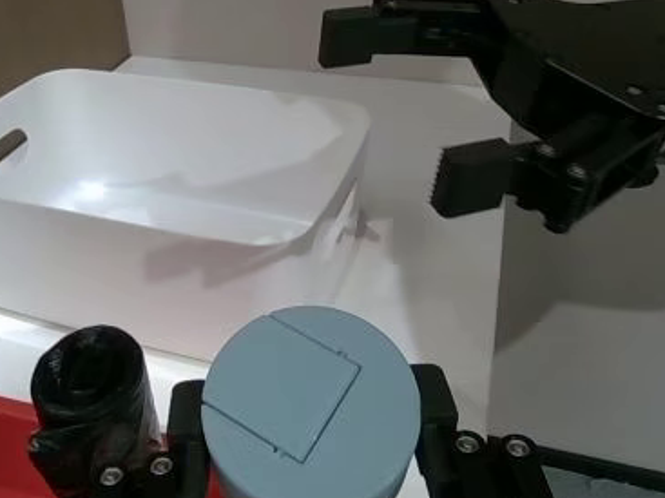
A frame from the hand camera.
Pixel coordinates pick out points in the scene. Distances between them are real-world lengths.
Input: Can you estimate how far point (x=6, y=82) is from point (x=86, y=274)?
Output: ~33.9 centimeters
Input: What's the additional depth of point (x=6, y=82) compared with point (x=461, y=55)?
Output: ~43.8 centimeters
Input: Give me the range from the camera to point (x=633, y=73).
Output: ~20.7 centimeters
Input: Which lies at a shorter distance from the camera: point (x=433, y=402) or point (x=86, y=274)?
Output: point (x=433, y=402)
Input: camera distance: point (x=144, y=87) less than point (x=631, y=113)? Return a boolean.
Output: false
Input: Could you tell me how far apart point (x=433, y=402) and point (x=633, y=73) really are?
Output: ~11.2 centimeters
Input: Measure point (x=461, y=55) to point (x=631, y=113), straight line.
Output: ~7.2 centimeters
